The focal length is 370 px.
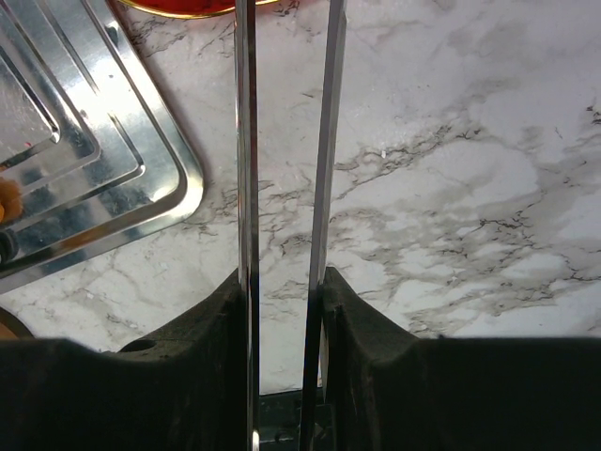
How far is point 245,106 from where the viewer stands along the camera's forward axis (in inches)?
9.26

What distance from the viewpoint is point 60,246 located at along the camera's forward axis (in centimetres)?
30.0

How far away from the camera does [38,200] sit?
285 mm

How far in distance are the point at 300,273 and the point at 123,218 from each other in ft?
0.47

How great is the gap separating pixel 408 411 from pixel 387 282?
0.867ft

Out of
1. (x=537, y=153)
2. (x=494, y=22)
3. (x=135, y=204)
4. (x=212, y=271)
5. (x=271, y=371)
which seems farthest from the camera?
(x=271, y=371)

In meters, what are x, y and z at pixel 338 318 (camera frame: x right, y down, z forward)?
(0.009, 0.022, 0.090)

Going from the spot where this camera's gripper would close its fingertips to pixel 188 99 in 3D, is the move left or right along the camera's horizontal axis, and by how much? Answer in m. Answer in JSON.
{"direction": "left", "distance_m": 0.068}

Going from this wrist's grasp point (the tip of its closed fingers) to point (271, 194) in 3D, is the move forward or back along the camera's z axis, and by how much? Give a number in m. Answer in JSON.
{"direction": "forward", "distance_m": 0.117}

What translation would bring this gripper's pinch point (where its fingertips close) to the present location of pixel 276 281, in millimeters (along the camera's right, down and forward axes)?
(-14, 26, 152)

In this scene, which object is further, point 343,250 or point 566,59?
point 343,250

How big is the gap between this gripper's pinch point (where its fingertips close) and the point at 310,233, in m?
0.13

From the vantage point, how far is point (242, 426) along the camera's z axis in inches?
4.04

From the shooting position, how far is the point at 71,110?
0.25 metres

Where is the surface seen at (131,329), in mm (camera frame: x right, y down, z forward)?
(-157, 94, 339)

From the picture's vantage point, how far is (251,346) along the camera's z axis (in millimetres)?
120

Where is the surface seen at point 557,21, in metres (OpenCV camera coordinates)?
(0.143, -0.115, 0.205)

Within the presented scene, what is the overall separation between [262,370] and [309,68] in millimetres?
267

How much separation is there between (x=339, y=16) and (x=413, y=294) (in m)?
0.21

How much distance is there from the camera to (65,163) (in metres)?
0.27

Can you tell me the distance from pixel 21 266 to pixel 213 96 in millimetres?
228

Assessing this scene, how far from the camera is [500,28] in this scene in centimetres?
20.8

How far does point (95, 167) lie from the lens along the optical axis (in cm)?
26.8

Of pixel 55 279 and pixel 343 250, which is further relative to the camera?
pixel 55 279

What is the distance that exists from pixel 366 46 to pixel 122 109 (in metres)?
0.16

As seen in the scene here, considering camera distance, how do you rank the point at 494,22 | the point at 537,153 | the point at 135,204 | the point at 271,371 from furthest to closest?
1. the point at 271,371
2. the point at 135,204
3. the point at 537,153
4. the point at 494,22

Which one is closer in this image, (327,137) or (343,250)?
(327,137)
